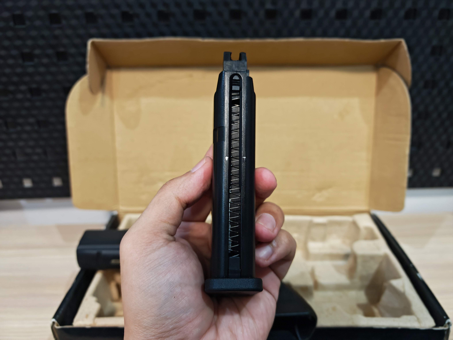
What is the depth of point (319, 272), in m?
0.297
